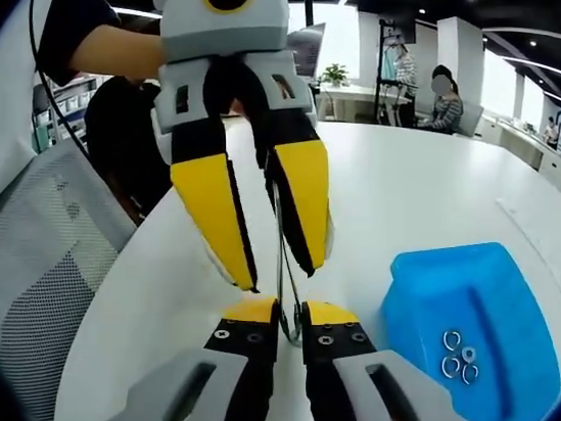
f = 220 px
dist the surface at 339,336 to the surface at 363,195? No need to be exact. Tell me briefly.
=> Looks like 0.2 m.
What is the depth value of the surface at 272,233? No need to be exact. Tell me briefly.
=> Around 0.2 m.
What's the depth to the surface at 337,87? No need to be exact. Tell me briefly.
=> Close to 2.5 m.
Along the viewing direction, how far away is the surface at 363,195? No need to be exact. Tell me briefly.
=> It's roughly 0.3 m from the lens.
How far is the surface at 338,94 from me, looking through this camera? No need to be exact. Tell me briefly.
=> The camera is 1.8 m from the surface at 338,94.
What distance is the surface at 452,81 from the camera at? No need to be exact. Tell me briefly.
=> Depth: 1.2 m.
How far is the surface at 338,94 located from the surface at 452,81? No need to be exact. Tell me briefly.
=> Just about 1.1 m.
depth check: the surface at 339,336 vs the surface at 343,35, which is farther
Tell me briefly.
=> The surface at 343,35 is the more distant one.
